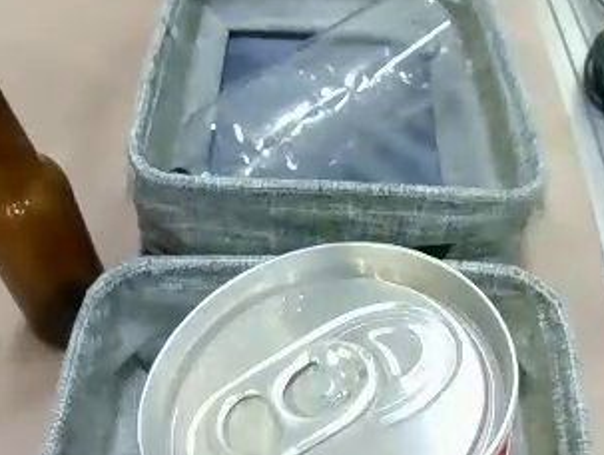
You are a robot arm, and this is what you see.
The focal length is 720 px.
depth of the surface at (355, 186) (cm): 35.2
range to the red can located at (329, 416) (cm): 8.8
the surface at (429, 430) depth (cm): 8.5
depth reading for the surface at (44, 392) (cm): 38.6
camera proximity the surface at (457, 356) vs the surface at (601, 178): surface at (457, 356)
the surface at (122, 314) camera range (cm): 34.5
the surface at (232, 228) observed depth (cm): 36.4
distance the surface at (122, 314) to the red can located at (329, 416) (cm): 27.3
